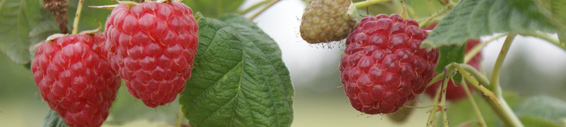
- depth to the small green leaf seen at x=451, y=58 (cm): 18
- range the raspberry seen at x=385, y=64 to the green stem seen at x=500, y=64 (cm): 4
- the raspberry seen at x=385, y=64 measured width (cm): 2
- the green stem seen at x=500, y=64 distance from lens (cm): 19
